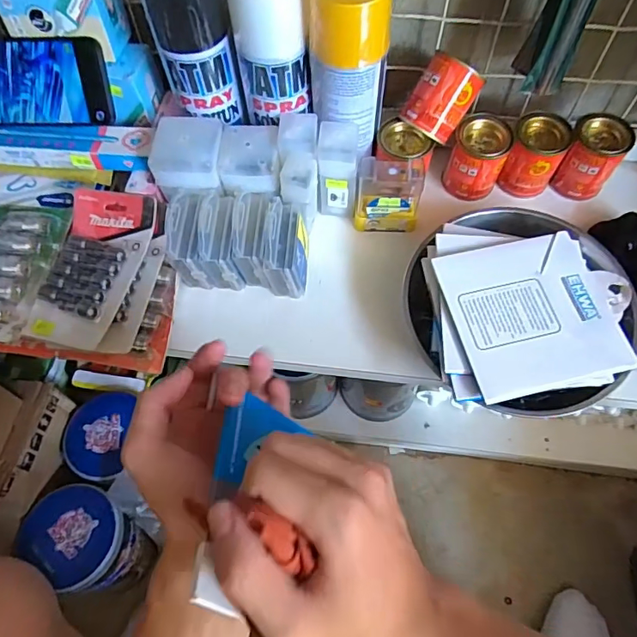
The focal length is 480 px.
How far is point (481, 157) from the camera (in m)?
0.47
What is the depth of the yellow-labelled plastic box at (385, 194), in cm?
47.3
